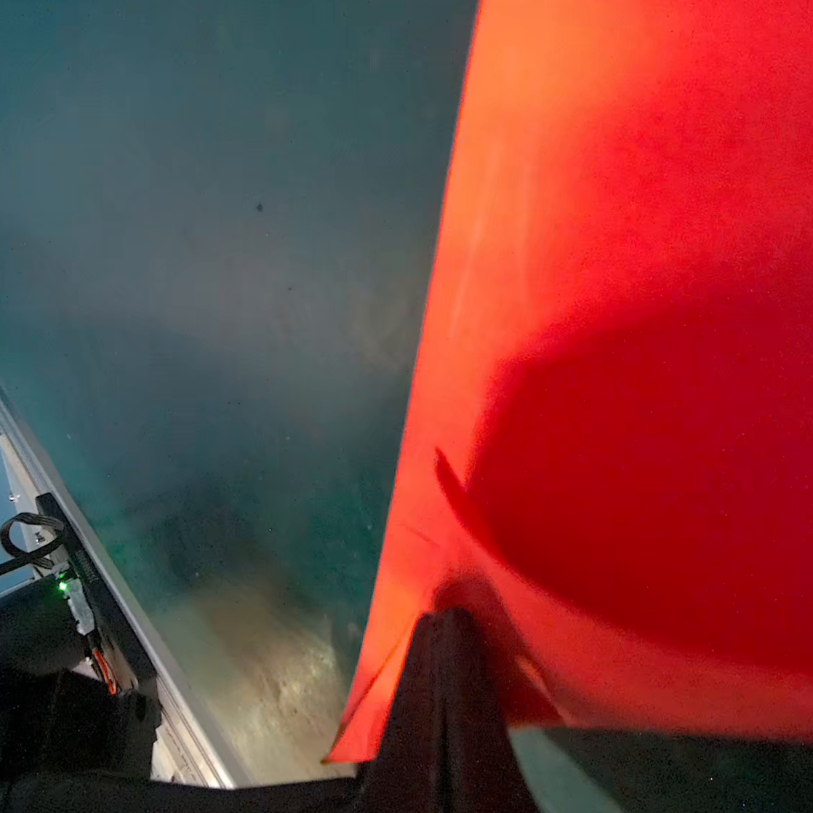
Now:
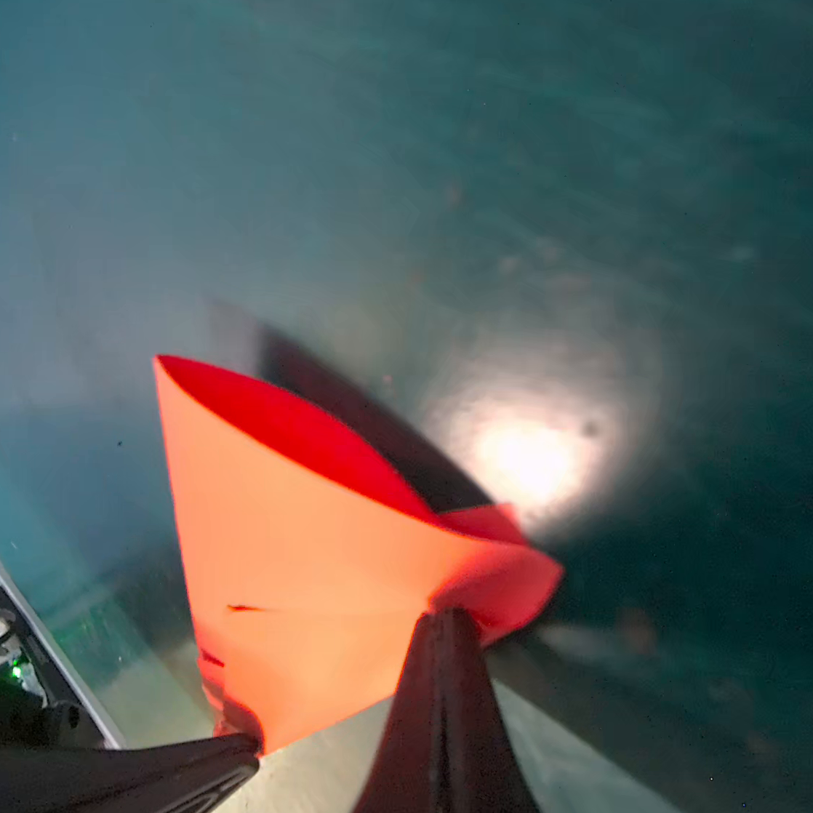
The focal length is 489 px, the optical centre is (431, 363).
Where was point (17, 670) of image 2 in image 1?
[63, 585]
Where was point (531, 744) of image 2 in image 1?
out of view
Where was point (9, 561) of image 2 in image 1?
[65, 465]
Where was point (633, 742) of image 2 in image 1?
out of view
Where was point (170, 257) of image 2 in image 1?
out of view
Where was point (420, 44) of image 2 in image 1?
out of view
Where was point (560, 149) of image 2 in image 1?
out of view
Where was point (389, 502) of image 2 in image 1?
out of view
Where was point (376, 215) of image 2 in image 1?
out of view
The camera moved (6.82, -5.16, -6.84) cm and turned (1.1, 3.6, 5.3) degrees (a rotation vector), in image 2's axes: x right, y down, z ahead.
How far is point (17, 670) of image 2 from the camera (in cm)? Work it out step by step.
Match in image 1: (63, 585)
Lens distortion: small, but non-square pixels can throw off triangulation
Depth ≈ 38.3 cm
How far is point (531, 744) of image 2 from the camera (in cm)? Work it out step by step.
Match in image 1: out of view, so can't triangulate
Depth ≈ 9.2 cm
